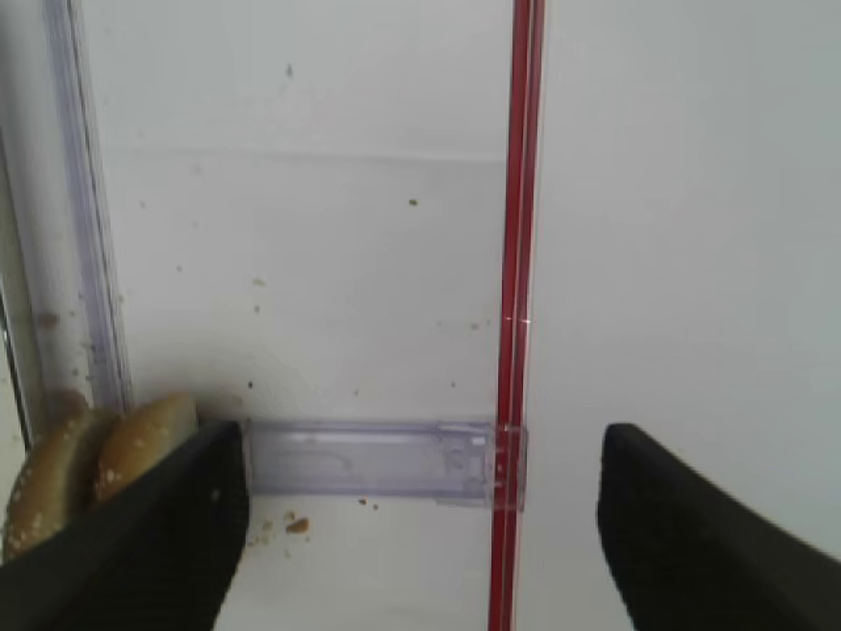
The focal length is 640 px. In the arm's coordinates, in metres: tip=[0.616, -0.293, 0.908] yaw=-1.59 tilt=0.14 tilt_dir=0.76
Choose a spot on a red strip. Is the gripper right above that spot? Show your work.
Red strip: at (527, 51)
Going straight down, the gripper lands at: (456, 284)
Offset right in the image ~ 0.023 m
Offset up in the image ~ 0.085 m
Image right, in the arm's axes = (cos(yaw), sin(yaw)) = (cos(-1.59), sin(-1.59)) = (-0.019, -1.000)
Image up, in the arm's axes = (-sin(yaw), cos(yaw)) = (1.000, -0.019)
Move = offset right * image right + offset up * image up = 0.023 * (-0.019, -1.000) + 0.085 * (1.000, -0.019) = (0.085, -0.025) m
Goal = tip + move = (0.616, -0.293) + (0.085, -0.025) = (0.701, -0.318) m
Length of the move = sqrt(0.085**2 + (-0.025)**2) = 0.089 m
Lined up (within 0.02 m)? 0.089 >= 0.02, so no
